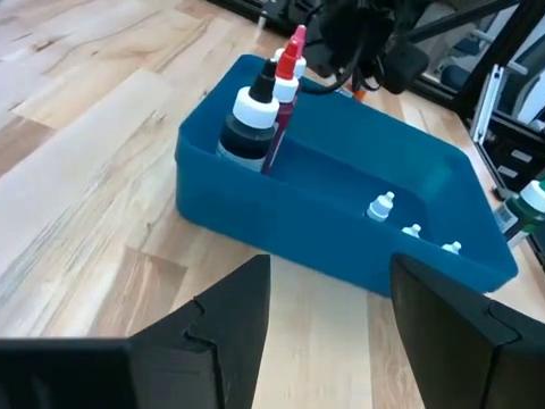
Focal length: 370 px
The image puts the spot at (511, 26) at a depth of 61.2 centimeters.
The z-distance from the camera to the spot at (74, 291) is 21.0 centimeters.
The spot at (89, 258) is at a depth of 22.7 centimeters.
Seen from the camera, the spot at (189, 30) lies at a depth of 53.8 centimeters.
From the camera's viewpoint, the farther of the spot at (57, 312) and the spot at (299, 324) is the spot at (299, 324).
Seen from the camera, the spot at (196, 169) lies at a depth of 23.8 centimeters.
